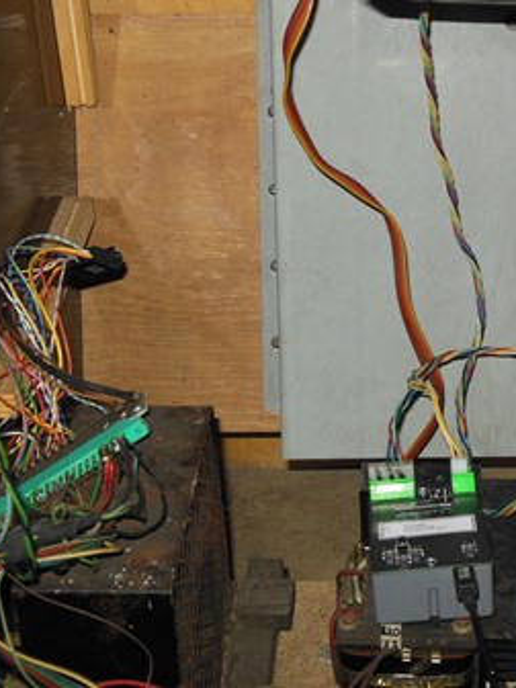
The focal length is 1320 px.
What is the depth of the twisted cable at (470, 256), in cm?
66.0
